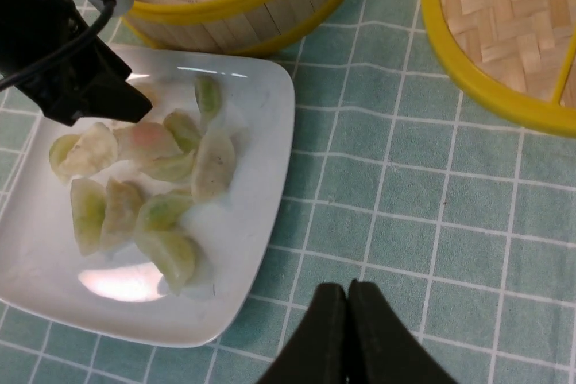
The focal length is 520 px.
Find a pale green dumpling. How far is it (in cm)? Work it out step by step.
Pixel: (86, 189)
Edges: (87, 177), (91, 254)
Size in pixels = sqrt((91 - 87)**2 + (254 - 177)**2) = 77 px
Real size ~ 6.6 cm
Distance from the camera = focal length * real size / size in pixels = 520 * 6.6 / 77 = 44.6 cm
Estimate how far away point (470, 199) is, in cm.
37.8
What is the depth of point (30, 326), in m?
0.42
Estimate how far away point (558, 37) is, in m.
0.37
